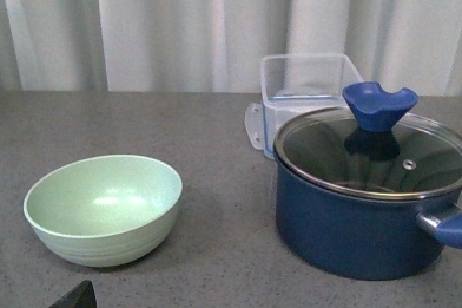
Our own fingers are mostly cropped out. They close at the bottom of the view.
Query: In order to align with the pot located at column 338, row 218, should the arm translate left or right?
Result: right
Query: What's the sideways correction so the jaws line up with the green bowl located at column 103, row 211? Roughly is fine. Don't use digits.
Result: left one hundred forty-five millimetres
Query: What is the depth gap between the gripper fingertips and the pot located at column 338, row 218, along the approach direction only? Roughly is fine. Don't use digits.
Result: two hundred twenty-eight millimetres
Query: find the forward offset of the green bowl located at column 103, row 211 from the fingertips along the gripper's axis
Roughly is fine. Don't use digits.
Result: three hundred twelve millimetres
